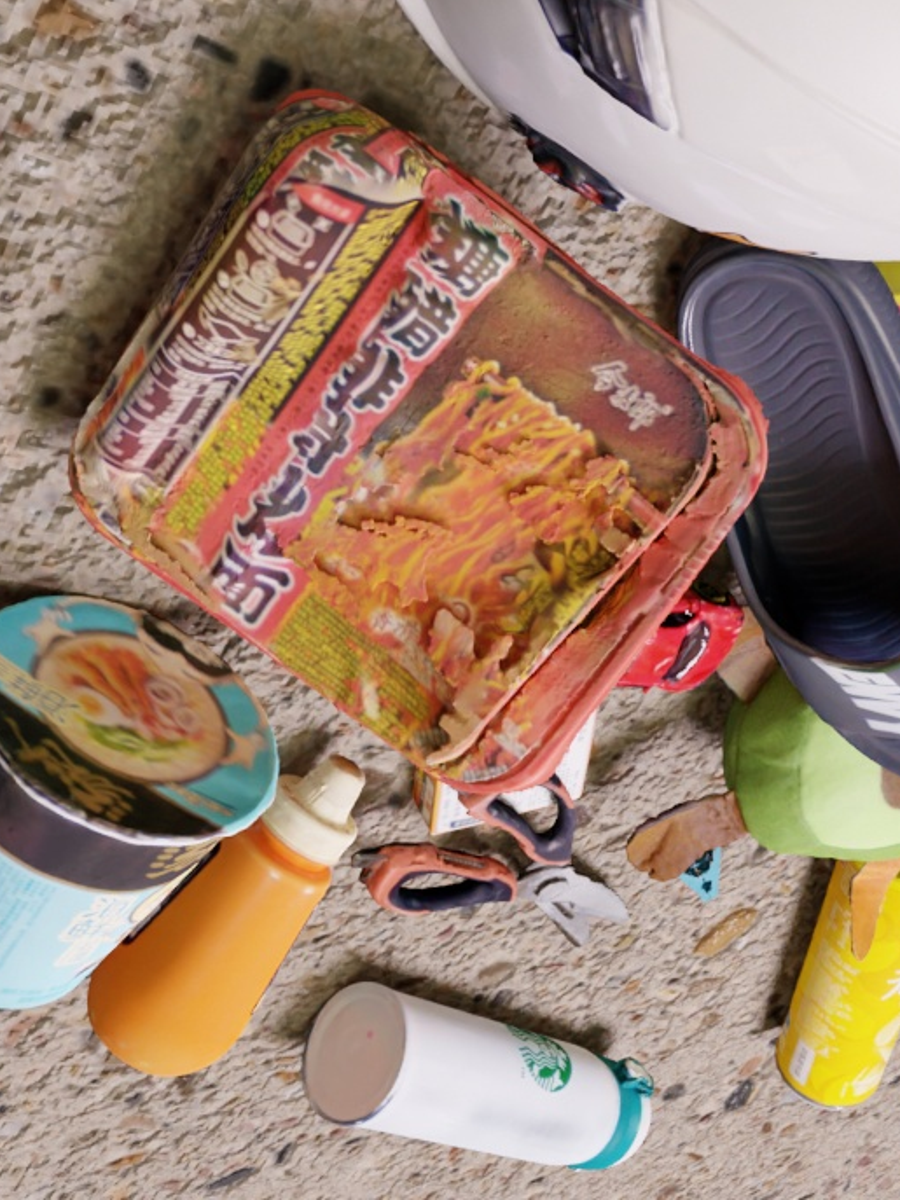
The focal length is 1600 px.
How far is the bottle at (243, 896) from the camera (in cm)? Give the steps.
Edges: (365, 779), (105, 1046)
Physical size across the view ≈ 15.5 cm
Size in the image = √((365 - 105)² + (1046 - 779)²) = 373 px
Distance from the camera = focal length × physical size / size in the image = 1600 × 15.5 / 373 = 66.5 cm
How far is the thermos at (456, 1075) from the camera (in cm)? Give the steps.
Edges: (309, 1035), (646, 1137)
Physical size across the view ≈ 18.5 cm
Size in the image = √((646 - 309)² + (1137 - 1035)²) = 352 px
Distance from the camera = focal length × physical size / size in the image = 1600 × 18.5 / 352 = 84.1 cm
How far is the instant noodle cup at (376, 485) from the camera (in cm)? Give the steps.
Edges: (176, 272), (660, 628)
Physical size across the view ≈ 19.4 cm
Size in the image = √((660 - 176)² + (628 - 272)²) = 601 px
Distance from the camera = focal length × physical size / size in the image = 1600 × 19.4 / 601 = 51.6 cm
